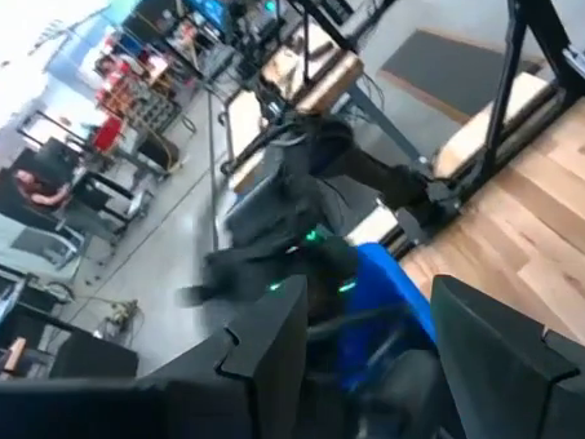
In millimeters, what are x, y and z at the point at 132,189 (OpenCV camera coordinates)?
(-2255, -430, 6240)

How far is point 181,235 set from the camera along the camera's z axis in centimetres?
452.9

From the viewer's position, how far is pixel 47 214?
18.212 feet

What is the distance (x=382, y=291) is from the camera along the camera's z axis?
2.181 ft

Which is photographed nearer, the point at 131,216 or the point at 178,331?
the point at 178,331

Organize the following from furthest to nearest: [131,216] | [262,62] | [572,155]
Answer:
[131,216] → [262,62] → [572,155]

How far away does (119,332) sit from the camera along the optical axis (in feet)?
13.667

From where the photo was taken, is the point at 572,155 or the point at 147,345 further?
the point at 147,345

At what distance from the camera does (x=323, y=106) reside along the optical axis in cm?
173.4

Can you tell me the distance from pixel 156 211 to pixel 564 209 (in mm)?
5470

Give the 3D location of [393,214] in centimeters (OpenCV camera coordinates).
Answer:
(22.4, -1.0, 91.0)

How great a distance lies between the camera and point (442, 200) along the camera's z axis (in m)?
0.802

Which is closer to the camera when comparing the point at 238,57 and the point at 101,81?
the point at 238,57

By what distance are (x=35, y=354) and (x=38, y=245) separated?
2.355 metres

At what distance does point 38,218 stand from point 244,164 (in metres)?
4.641

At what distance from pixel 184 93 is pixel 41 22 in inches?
77.94

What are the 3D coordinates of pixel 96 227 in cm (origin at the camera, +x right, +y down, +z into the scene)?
(-257.3, 11.3, 583.8)

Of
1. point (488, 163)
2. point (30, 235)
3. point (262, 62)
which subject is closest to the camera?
point (488, 163)

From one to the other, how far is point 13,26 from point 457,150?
5937 mm

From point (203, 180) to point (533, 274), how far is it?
4657 millimetres

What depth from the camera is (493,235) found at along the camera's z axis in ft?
2.335

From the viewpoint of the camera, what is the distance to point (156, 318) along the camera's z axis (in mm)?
3878

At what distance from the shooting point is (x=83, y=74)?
5651 mm
